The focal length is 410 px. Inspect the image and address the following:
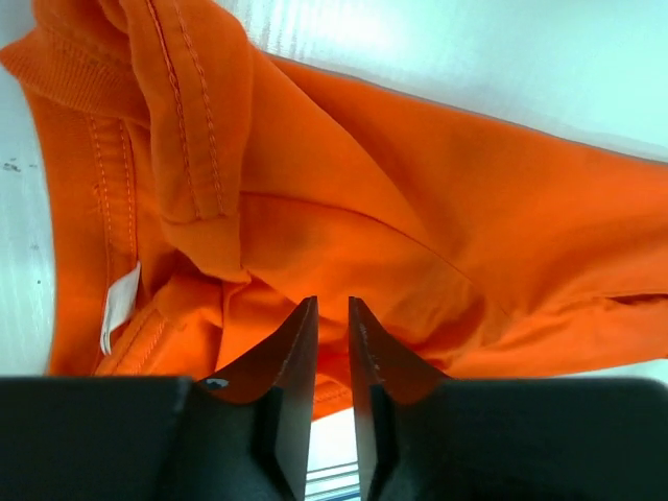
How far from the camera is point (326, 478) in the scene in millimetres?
368

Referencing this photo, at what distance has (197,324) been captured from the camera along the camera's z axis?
0.558 feet

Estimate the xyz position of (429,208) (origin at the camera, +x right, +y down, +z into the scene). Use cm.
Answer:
(4.6, -2.6, 18.9)

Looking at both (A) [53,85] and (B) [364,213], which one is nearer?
(A) [53,85]

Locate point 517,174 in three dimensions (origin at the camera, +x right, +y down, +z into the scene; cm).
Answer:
(9.0, -4.2, 19.3)

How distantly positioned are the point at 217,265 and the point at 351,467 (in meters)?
0.298

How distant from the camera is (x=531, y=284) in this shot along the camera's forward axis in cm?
24.0

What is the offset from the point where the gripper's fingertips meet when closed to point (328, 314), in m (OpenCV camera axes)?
(0.001, 0.007, 0.042)

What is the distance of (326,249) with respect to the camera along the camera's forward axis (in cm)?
16.3

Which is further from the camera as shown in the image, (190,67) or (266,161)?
(266,161)

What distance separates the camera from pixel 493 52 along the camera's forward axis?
15.7 centimetres

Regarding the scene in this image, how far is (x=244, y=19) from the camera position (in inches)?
4.99

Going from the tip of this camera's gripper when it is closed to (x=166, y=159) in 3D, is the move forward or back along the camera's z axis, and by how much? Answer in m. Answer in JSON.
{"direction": "back", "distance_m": 0.036}

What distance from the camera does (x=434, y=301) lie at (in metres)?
0.215

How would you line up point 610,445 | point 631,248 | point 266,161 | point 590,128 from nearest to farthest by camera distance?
point 610,445, point 266,161, point 590,128, point 631,248

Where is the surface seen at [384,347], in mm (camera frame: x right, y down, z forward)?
(13, 20, 96)

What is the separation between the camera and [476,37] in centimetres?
15.1

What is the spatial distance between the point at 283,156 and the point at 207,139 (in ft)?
0.100

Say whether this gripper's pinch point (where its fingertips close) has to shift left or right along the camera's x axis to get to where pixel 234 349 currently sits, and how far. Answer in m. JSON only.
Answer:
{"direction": "left", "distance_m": 0.041}

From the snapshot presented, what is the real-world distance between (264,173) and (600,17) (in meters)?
0.150

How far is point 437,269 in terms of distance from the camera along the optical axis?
202mm

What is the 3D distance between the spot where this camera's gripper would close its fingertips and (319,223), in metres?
0.034

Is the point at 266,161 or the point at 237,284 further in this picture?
the point at 237,284

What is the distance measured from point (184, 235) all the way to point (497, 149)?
0.461 feet

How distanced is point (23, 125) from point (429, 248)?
0.164 metres

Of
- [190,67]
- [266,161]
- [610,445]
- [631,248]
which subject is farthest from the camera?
[631,248]

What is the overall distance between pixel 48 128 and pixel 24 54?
26 millimetres
